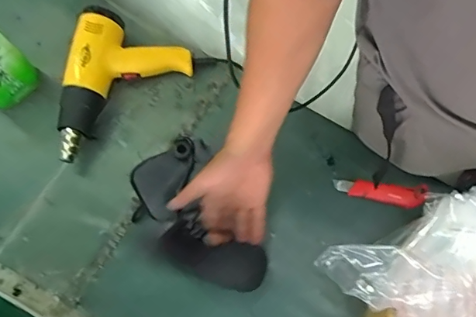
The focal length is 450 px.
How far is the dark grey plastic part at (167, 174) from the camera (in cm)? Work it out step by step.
Opposite edges: (176, 138), (175, 218)
True span parallel to the image plane ≈ 13.6 cm
Span in pixels = √((176 - 175)² + (218 - 138)²) = 80 px
Distance = focal length · true span / span in pixels = 450 · 13.6 / 80 = 76.5 cm
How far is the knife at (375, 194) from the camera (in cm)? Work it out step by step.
Opposite edges: (334, 187), (428, 195)
True span parallel to the image plane ≈ 16.1 cm
Span in pixels = √((428 - 334)² + (195 - 187)²) = 94 px
Distance = focal length · true span / span in pixels = 450 · 16.1 / 94 = 77.1 cm
